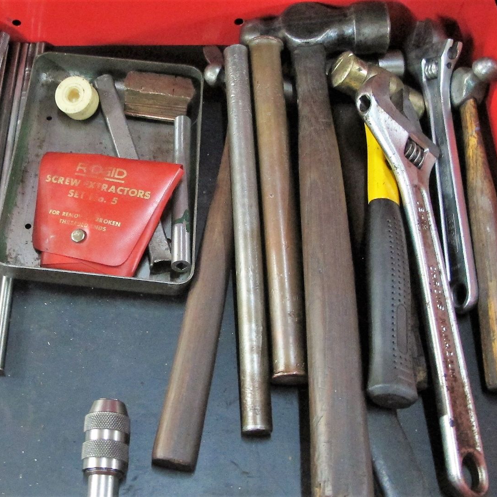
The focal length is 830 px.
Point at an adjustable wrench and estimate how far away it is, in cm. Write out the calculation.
Pixel: (449, 173)
Edge pixels: (425, 20), (465, 309)
Apparent span = √((465 - 425)² + (309 - 20)²) = 292 px
Physical span ≈ 23.5 cm
Depth = focal length · physical span / apparent span = 830 · 23.5 / 292 = 66.8 cm
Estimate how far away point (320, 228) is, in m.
0.614
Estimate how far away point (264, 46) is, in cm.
70.3
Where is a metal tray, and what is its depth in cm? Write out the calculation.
Pixel: (83, 141)
Edge pixels: (39, 280), (122, 59)
Apparent span = √((122 - 39)² + (280 - 59)²) = 236 px
Physical span ≈ 20.6 cm
Depth = focal length · physical span / apparent span = 830 · 20.6 / 236 = 72.4 cm
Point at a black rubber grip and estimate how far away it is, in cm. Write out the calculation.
Pixel: (388, 308)
Edge pixels: (383, 198), (394, 407)
Apparent span = √((394 - 383)² + (407 - 198)²) = 209 px
Physical span ≈ 14.7 cm
Depth = focal length · physical span / apparent span = 830 · 14.7 / 209 = 58.4 cm
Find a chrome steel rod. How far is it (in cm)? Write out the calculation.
Pixel: (247, 251)
Edge pixels: (236, 44), (257, 434)
Apparent span = √((257 - 236)² + (434 - 44)²) = 391 px
Physical span ≈ 29.8 cm
Depth = focal length · physical span / apparent span = 830 · 29.8 / 391 = 63.3 cm
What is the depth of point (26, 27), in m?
0.756
